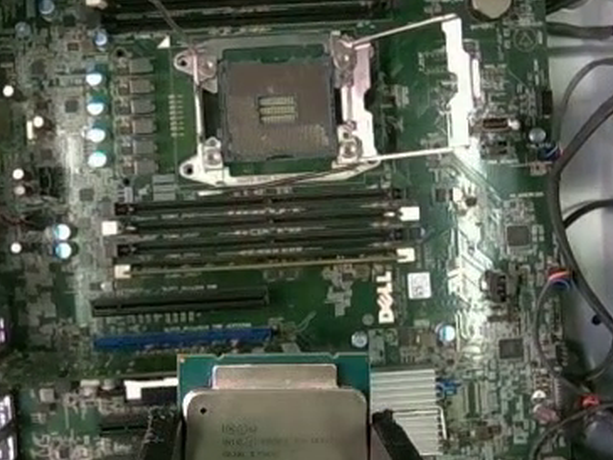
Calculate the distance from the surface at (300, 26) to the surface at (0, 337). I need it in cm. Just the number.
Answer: 21.8
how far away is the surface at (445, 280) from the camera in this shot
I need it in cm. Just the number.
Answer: 35.6
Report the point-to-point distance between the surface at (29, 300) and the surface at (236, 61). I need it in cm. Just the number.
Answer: 16.4
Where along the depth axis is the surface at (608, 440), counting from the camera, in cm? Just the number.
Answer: 36.0
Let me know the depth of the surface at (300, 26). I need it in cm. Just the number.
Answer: 34.5
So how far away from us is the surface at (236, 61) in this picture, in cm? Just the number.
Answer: 34.1
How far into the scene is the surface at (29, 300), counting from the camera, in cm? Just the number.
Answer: 33.4
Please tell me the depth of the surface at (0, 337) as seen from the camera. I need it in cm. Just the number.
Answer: 31.6
